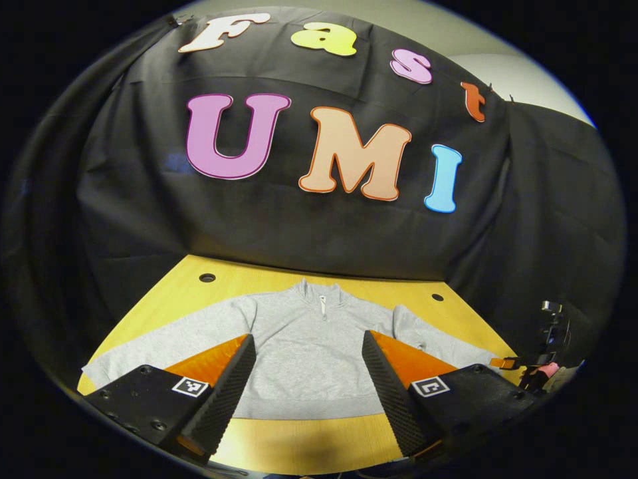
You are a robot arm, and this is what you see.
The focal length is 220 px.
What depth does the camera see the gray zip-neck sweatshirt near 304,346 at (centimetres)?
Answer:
41.0
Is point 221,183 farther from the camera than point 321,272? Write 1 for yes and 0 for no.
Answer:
0
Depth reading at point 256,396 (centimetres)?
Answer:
25.6
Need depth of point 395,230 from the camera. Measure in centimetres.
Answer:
72.1
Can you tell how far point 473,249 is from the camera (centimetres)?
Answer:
81.2
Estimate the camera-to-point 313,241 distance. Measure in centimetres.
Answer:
70.2
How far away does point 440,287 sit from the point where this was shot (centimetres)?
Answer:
77.8
